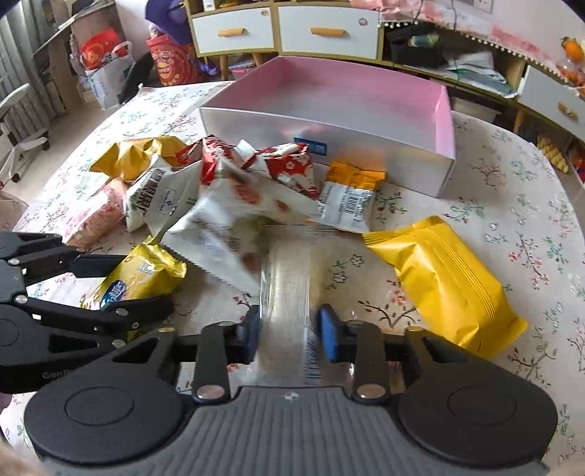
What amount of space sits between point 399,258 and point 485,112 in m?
1.070

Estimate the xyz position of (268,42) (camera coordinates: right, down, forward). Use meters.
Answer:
(-0.085, -0.805, 0.838)

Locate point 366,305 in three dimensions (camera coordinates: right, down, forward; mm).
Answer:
(50, 37, 169)

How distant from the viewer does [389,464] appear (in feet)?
0.112

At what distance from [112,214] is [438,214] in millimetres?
290

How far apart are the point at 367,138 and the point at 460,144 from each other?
0.166m

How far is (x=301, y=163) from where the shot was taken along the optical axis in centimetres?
20.6

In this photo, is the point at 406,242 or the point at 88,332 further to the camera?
the point at 406,242

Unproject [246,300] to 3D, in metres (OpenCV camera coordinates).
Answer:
(-0.028, 0.034, 0.176)

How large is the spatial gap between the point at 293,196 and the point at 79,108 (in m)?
2.310

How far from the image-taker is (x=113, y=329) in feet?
0.392

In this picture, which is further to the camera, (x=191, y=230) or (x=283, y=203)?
(x=283, y=203)

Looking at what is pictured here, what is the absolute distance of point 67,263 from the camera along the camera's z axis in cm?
14.6

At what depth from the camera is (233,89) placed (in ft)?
0.938

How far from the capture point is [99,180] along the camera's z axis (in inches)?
11.15

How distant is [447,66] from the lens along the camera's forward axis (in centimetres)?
68.0

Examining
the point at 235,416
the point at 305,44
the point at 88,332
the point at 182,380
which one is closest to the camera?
the point at 235,416

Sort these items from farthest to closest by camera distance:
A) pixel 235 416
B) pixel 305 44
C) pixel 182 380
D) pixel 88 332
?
pixel 305 44, pixel 182 380, pixel 88 332, pixel 235 416

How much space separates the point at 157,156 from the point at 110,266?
100 millimetres

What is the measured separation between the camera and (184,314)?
17.4cm

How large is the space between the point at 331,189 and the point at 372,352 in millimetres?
157

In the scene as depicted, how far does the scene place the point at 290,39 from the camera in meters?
0.801

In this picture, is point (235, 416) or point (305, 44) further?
point (305, 44)
